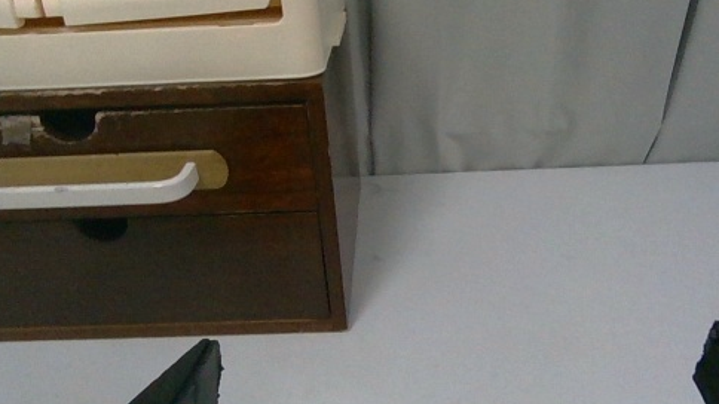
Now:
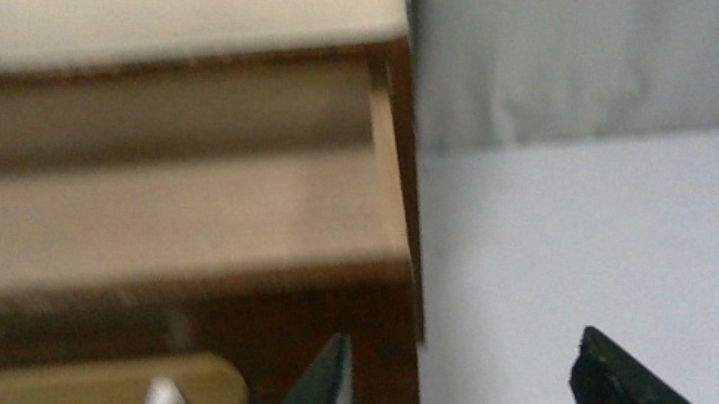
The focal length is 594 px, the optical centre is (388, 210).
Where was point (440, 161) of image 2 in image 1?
[389, 180]
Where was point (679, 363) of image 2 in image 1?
[552, 350]
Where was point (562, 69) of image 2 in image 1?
[500, 106]
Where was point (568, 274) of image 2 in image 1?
[477, 278]
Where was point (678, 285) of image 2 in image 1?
[567, 290]
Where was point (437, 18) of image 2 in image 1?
[390, 60]
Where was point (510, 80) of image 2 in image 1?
[455, 115]
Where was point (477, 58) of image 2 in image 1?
[426, 95]
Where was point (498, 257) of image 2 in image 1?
[422, 263]
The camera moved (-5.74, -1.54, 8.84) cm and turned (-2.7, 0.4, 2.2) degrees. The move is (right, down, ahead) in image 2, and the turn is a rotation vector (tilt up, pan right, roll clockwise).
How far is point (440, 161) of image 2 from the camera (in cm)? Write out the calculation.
Match in image 1: (389, 180)
Lens distortion: small
Corrected for the turn = (389, 180) rotated by (2.7, -0.4, -2.2) degrees = (383, 152)
Parallax in x = 383 - 440 = -57 px
Pixels from centre = 383 - 388 = -5 px
Depth = (focal length × move right - pixels from centre × move ahead) / parallax = (594 × (-5.74) - (-5) × 8.84) / (-57) = (-3409.56 - (-44.2)) / (-57) = -3365.36 / (-57) = 59.0 cm
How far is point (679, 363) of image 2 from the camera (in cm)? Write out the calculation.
Match in image 1: (552, 350)
Lens distortion: small
Corrected for the turn = (552, 350) rotated by (2.7, -0.4, -2.2) degrees = (551, 314)
Parallax in x = 551 - 679 = -128 px
Pixels from centre = 551 - 388 = 163 px
Depth = (focal length × move right - pixels from centre × move ahead) / parallax = (594 × (-5.74) - 163 × 8.84) / (-128) = (-3409.56 - 1440.92) / (-128) = -4850.48 / (-128) = 37.9 cm
